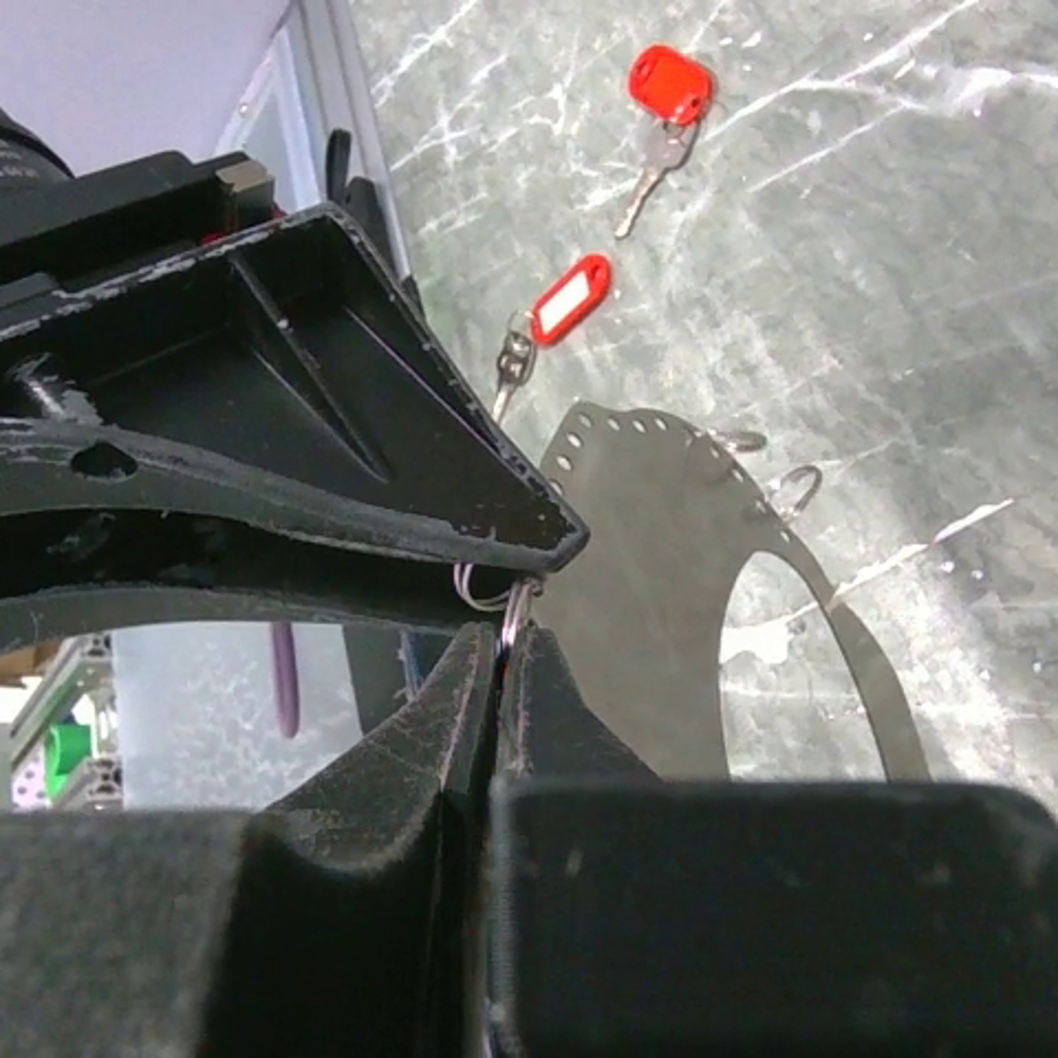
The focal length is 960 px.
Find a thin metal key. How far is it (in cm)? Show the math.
Pixel: (673, 137)
Opposite edges: (629, 233), (676, 123)
Span in the image = sqrt((676 - 629)**2 + (233 - 123)**2) = 120 px
Real span ~ 4.4 cm
Depth = focal length * real span / span in the image = 960 * 4.4 / 120 = 35.2 cm
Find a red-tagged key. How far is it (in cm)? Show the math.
Pixel: (583, 287)
Opposite edges: (532, 338), (609, 262)
Span in the image = sqrt((609 - 532)**2 + (338 - 262)**2) = 108 px
Real span ~ 4.7 cm
Depth = focal length * real span / span in the image = 960 * 4.7 / 108 = 41.8 cm
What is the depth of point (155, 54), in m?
0.650
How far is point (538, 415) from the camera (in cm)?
41.3
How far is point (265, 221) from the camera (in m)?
0.181
